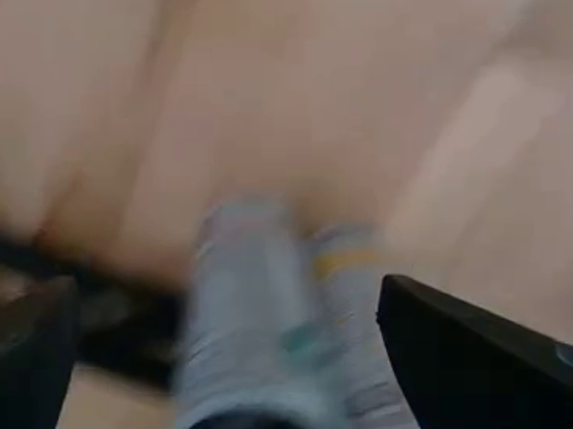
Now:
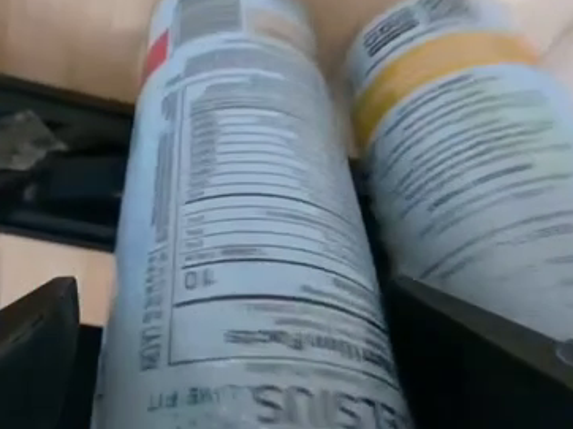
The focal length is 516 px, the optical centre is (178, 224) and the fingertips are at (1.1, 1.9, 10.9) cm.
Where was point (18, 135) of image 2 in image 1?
[109, 302]
